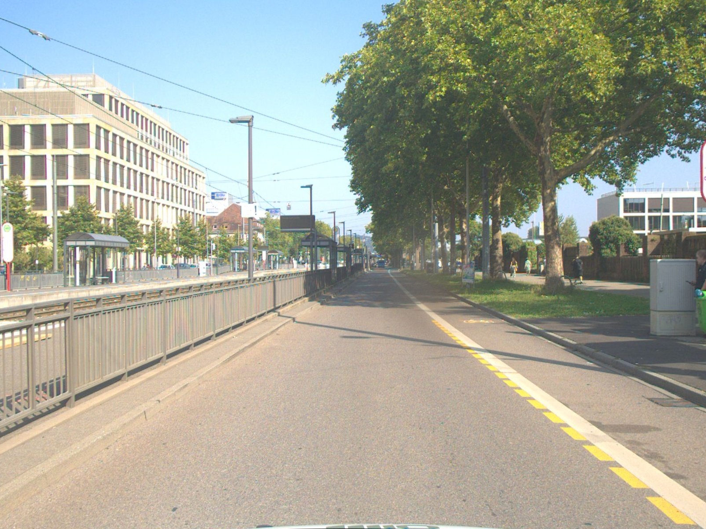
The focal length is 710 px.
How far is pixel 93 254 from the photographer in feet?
146

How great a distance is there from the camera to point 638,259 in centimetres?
4227

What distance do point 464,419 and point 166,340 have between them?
4.17 meters

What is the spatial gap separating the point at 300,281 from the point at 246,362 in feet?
46.3

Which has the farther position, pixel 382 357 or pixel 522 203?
pixel 522 203

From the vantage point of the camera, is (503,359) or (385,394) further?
(503,359)

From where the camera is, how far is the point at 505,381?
386 inches

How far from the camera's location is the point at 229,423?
22.9 ft

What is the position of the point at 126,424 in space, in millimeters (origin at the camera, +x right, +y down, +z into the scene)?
(-2044, 1378, 6415)

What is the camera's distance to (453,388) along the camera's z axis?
9.17 metres

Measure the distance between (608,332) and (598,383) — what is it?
6.14 m

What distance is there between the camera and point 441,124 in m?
34.3

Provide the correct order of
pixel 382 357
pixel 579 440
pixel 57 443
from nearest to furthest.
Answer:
pixel 57 443, pixel 579 440, pixel 382 357

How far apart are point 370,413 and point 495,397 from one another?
1779 millimetres

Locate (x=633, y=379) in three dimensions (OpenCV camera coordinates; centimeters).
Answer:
(408, 160, 1044)

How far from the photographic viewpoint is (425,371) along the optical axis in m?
10.6

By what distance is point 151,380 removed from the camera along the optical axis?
8.46 metres

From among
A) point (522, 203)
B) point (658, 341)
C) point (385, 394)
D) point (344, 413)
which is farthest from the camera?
point (522, 203)

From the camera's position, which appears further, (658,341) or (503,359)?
(658,341)

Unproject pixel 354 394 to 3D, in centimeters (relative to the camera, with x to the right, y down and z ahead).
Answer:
(2, 151, 867)

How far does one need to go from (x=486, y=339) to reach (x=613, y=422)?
26.5ft

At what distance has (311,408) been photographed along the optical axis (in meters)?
7.82

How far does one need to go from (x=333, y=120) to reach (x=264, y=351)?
21.8 metres
